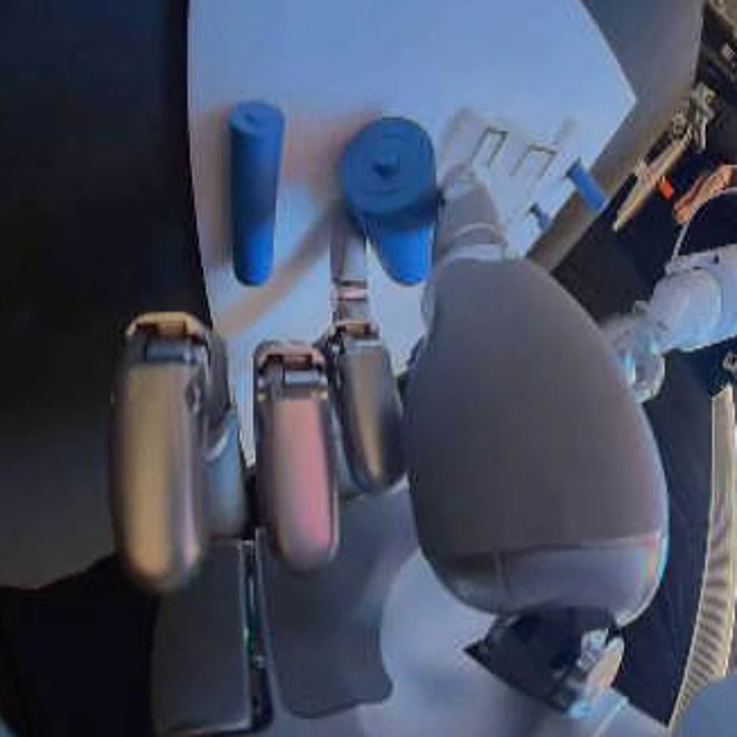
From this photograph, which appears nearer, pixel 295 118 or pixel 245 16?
pixel 245 16

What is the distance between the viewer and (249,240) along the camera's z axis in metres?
0.087

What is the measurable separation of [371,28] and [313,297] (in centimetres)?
10.9

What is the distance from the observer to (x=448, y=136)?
11.8 centimetres

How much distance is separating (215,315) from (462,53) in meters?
0.133

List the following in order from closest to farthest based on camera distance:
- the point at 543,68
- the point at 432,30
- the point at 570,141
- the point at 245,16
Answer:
the point at 245,16 < the point at 432,30 < the point at 543,68 < the point at 570,141

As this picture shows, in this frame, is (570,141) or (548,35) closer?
(548,35)

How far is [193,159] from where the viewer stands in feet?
0.232

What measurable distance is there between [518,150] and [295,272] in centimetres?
12.1

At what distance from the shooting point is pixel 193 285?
0.108 meters

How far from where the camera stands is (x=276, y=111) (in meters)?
0.067

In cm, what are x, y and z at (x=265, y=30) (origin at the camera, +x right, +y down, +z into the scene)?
(-2.9, -6.5, 5.4)

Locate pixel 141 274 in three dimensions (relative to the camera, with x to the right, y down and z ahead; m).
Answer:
(-0.080, -0.023, 0.089)

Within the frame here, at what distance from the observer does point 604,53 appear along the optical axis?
4.42 inches

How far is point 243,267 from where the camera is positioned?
95 millimetres

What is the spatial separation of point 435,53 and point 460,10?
0.016 m

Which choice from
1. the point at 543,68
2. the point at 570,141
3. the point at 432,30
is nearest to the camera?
the point at 432,30

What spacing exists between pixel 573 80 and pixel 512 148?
0.076 meters

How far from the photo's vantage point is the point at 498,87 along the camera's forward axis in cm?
10.6

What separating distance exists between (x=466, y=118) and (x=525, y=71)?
0.041 metres

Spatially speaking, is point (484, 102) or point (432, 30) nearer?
point (432, 30)

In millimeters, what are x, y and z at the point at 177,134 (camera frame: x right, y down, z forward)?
(-54, -47, 64)

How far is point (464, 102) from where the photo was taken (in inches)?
4.16
